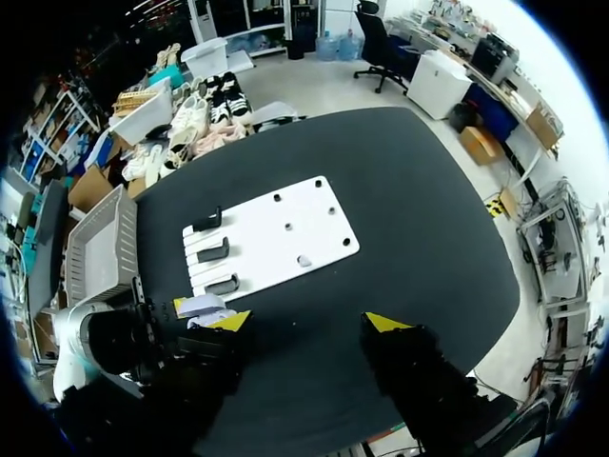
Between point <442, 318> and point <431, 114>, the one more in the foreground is point <442, 318>.
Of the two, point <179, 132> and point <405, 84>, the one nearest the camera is point <179, 132>.
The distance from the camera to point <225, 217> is 34.6 centimetres.
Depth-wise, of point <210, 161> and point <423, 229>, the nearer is point <423, 229>.
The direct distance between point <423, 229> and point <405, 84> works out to 252.8 centimetres.
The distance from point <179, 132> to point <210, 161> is 47.7 centimetres.
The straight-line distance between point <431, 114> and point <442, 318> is 218.8 centimetres.
